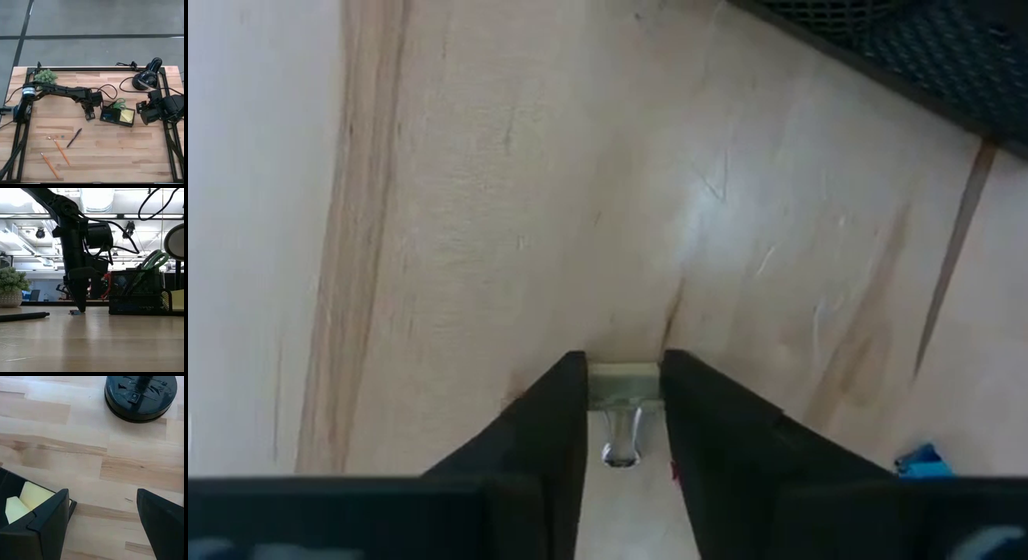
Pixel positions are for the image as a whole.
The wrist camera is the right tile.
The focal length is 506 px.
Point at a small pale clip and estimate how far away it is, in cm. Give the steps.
Pixel: (624, 378)
Opposite edges: (625, 363), (625, 467)
Apparent size = 467 − 363 = 104 px
Real size ≈ 2.3 cm
Distance from the camera = focal length × real size ÷ apparent size = 506 × 2.3 ÷ 104 = 11.2 cm
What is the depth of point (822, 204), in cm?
9.9
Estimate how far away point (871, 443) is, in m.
0.11
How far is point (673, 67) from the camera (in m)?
0.10
